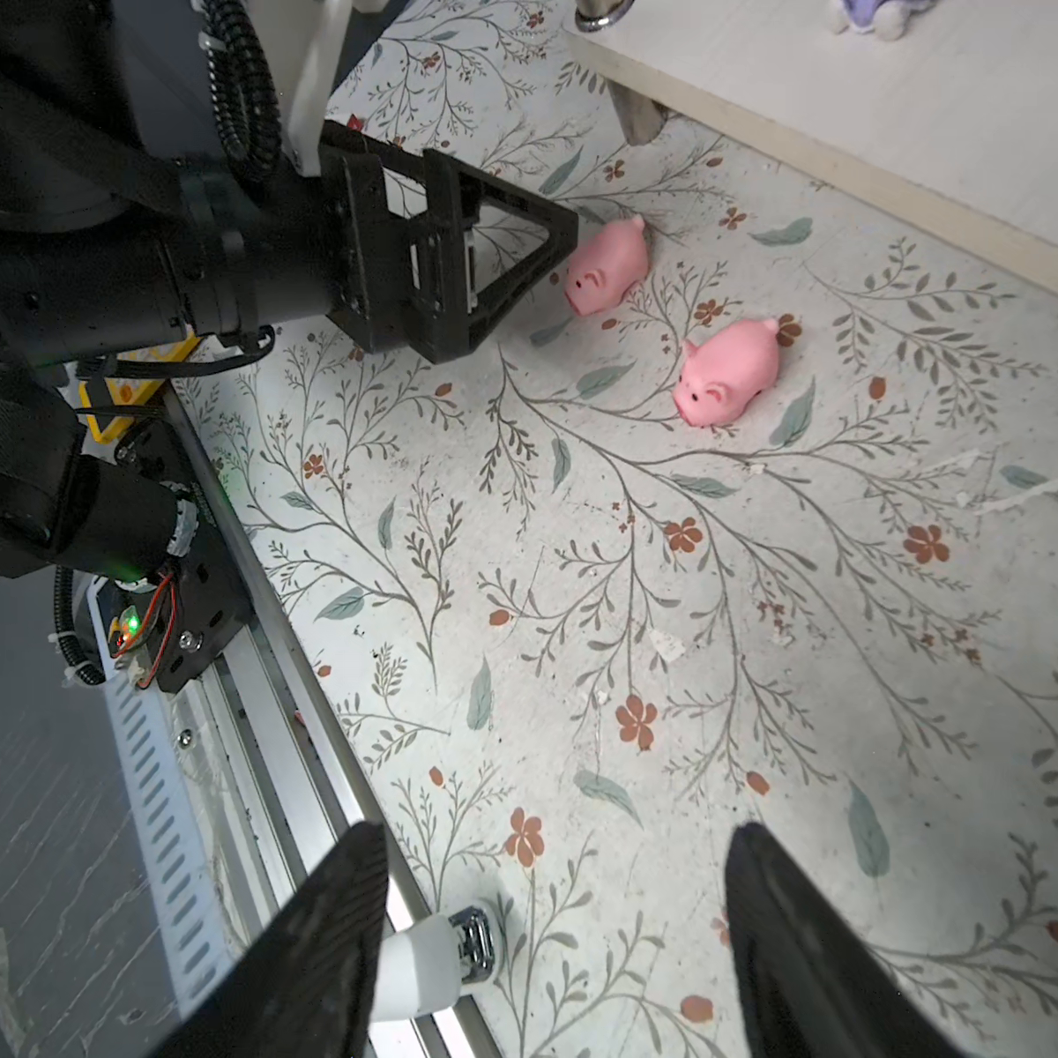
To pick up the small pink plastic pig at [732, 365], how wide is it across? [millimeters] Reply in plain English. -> The small pink plastic pig at [732, 365] measures 39mm across.
